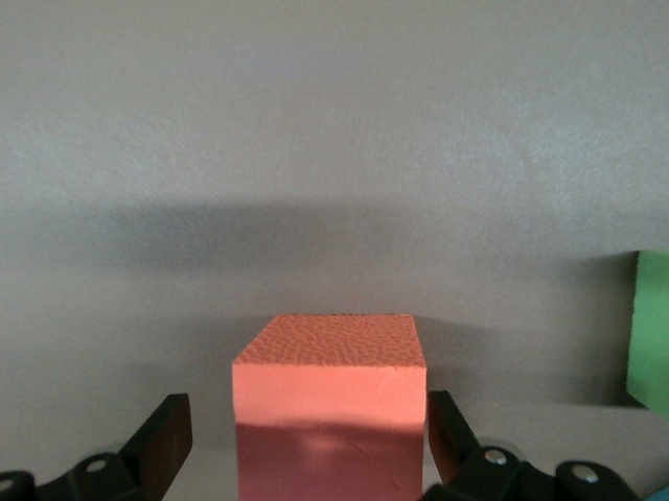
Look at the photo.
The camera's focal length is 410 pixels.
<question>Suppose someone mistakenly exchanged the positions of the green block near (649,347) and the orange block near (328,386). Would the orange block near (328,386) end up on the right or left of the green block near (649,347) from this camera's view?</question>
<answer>right</answer>
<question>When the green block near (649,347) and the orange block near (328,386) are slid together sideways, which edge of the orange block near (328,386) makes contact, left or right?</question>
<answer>right</answer>
